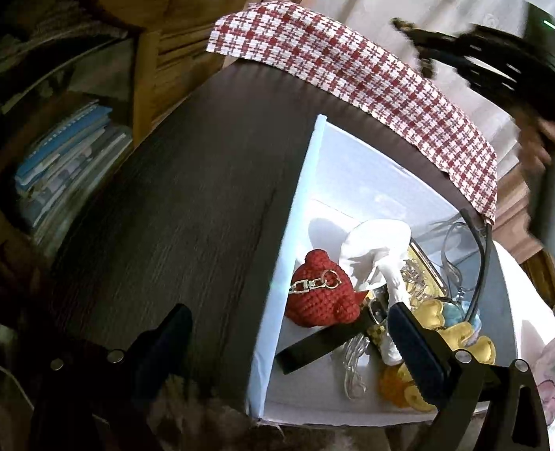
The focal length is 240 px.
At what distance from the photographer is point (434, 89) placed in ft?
1.051

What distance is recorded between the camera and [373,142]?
320mm

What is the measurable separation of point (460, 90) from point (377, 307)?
1.051 m

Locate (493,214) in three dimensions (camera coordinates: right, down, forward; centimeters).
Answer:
(45.9, -3.2, 36.4)

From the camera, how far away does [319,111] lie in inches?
12.07

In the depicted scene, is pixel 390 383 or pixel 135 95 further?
pixel 135 95

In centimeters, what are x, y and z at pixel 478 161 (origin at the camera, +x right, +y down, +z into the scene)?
(44.3, -15.2, 38.8)

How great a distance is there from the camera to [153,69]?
293mm

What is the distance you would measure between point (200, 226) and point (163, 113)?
1.268ft

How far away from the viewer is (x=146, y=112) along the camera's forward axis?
0.351m

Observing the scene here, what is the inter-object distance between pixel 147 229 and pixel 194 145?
8.7 cm

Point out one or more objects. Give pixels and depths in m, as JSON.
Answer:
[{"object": "red-and-white checked cloth", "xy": [352, 70], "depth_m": 0.335}, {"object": "black strap", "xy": [320, 346], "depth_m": 0.107}, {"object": "white box", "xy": [285, 271], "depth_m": 0.077}, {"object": "white figurine", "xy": [379, 252], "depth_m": 0.133}, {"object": "dark wooden table", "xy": [178, 200], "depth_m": 0.152}, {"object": "red crochet keychain", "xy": [320, 291], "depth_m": 0.103}]

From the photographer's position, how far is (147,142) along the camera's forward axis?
0.168 metres

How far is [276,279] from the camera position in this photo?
75 millimetres

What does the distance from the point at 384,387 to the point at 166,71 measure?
51.1cm

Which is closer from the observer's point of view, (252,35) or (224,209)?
(224,209)

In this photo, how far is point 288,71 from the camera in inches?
14.01

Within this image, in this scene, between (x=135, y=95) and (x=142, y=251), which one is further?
(x=135, y=95)
